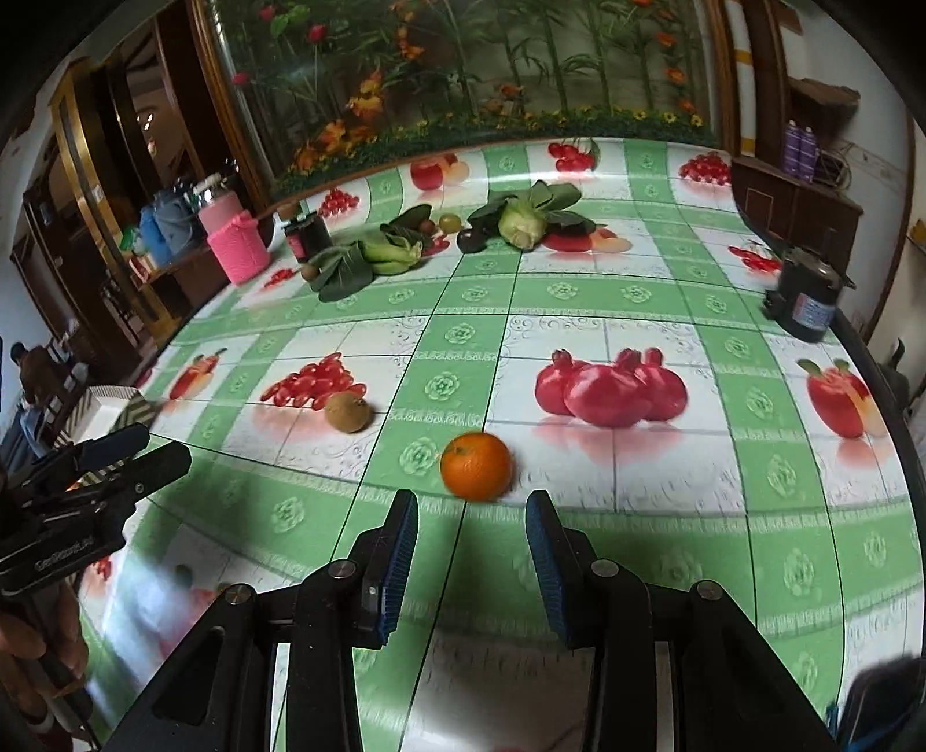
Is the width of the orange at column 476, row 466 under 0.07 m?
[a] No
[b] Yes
b

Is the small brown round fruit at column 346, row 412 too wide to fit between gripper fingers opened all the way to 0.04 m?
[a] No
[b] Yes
a

